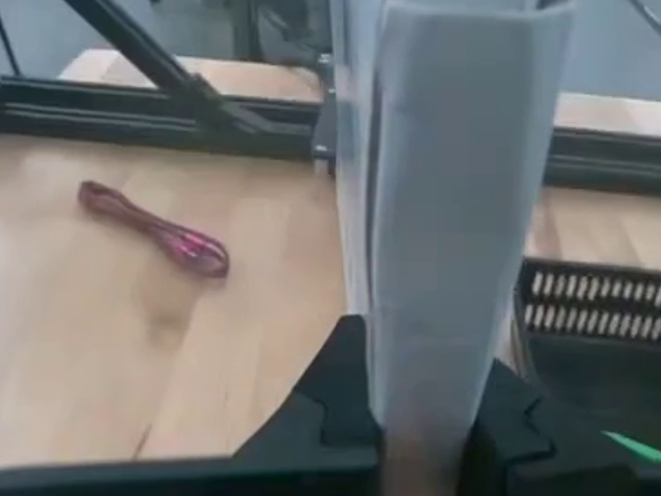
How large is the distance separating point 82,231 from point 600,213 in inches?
16.11

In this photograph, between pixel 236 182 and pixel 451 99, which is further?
pixel 236 182

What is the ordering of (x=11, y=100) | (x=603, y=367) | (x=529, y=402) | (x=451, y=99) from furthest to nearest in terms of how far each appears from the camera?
1. (x=11, y=100)
2. (x=603, y=367)
3. (x=529, y=402)
4. (x=451, y=99)

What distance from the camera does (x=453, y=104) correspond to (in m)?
0.05

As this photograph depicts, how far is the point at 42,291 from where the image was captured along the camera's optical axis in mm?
389

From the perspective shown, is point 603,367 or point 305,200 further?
point 305,200

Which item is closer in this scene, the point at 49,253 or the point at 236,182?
the point at 49,253

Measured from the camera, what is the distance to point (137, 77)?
593 mm

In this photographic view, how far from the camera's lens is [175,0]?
291.0 centimetres

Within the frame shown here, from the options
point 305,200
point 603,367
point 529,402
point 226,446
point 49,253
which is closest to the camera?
point 529,402

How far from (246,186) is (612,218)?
304 mm

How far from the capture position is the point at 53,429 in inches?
12.25

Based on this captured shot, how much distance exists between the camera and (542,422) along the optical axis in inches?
2.76

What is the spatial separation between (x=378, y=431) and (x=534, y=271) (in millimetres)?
309

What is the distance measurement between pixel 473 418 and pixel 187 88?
1.533 ft

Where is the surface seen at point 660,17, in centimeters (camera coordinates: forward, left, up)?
(332.7, -188.5, 131.7)

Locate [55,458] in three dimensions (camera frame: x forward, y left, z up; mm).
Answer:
(298, 139, -107)

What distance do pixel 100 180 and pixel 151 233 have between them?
0.09 meters

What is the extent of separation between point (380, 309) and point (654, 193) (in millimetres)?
523

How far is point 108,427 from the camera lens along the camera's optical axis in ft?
1.03

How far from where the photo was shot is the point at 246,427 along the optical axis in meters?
0.32

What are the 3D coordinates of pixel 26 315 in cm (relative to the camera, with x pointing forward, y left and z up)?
(37.2, 19.0, -4.2)

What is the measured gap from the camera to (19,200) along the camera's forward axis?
18.17 inches
